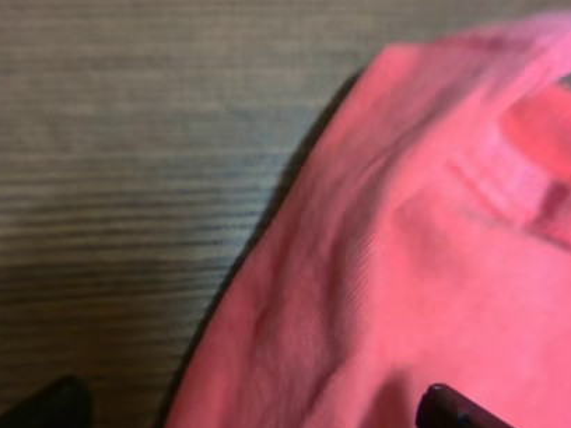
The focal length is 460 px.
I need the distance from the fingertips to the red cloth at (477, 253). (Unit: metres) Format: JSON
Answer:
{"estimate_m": 0.066}
